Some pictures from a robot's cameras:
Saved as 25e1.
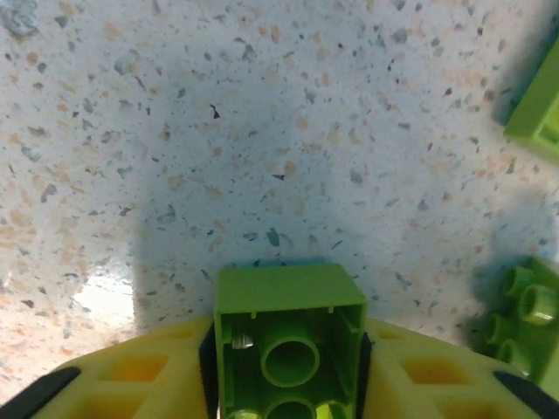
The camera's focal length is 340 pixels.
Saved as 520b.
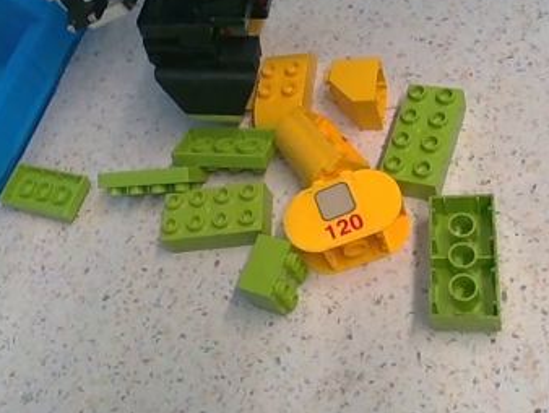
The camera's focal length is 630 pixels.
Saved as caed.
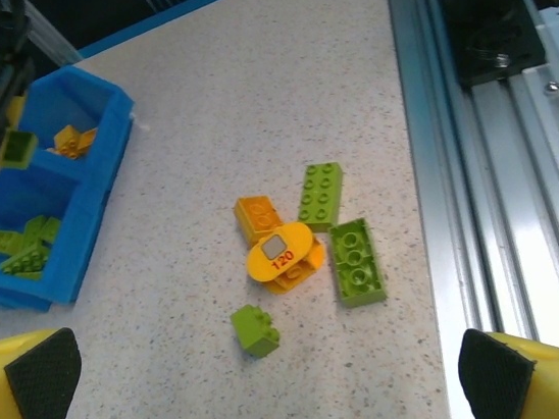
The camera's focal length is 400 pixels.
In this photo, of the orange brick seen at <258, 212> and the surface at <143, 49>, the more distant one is the surface at <143, 49>.
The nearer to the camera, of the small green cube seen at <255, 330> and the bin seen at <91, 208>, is the small green cube.
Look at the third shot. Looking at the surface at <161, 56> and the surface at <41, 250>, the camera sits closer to the surface at <41, 250>.
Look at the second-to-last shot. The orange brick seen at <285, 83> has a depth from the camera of 40cm.
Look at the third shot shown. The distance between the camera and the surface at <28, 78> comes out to 28cm.
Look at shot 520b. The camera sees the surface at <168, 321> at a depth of 37cm.
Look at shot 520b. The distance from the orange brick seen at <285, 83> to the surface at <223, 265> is 12cm.
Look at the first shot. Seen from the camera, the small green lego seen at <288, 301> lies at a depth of 7cm.
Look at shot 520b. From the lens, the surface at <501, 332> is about 31cm away.
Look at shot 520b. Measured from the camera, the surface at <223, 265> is 38cm away.
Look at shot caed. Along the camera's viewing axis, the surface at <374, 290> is 29cm out.
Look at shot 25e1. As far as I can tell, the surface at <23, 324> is 9cm from the camera.
